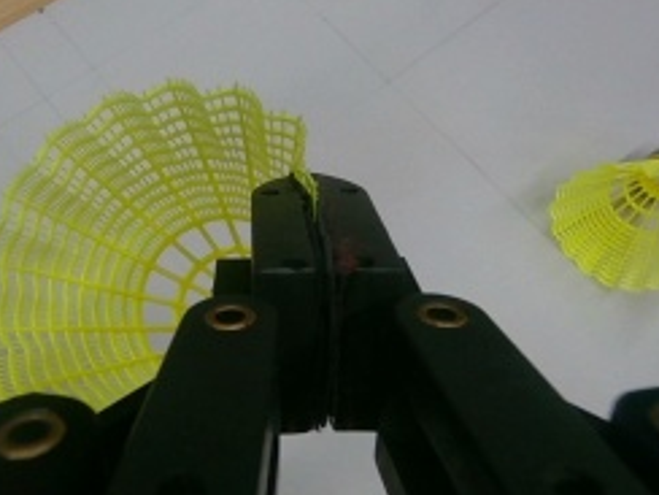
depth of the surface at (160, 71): 30.7 centimeters
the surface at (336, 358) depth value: 9.0 centimeters
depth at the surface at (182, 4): 32.4 centimeters
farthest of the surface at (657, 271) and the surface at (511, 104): the surface at (511, 104)
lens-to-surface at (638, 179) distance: 31.2 centimeters
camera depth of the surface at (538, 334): 28.7 centimeters
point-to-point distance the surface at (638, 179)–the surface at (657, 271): 5.4 centimeters
